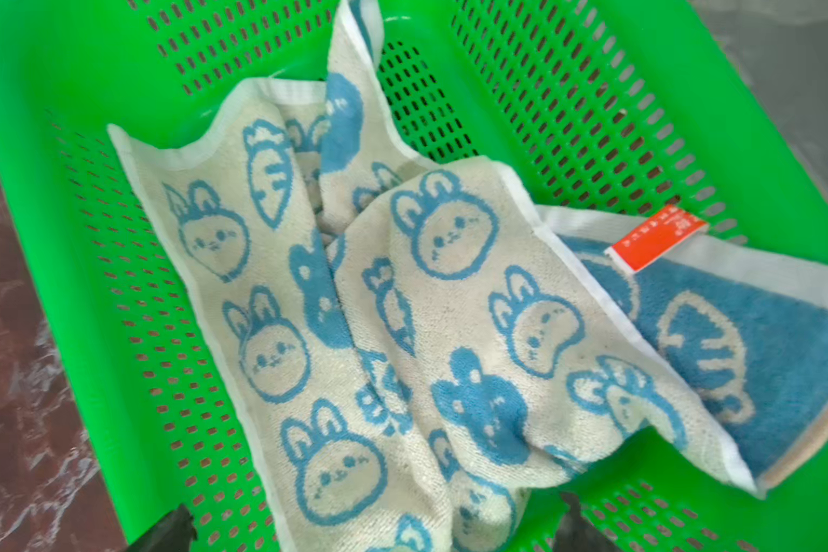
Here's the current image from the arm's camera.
1. which way must the green basket @ (591, 89) travel sideways to end up centred in the photo?
left
2. Say left or right: where is the towel @ (436, 365) relative to the gripper in the picture?
right
3. To be placed on the green basket @ (591, 89), does the towel @ (436, 365) have to go down or up in the frame?
up
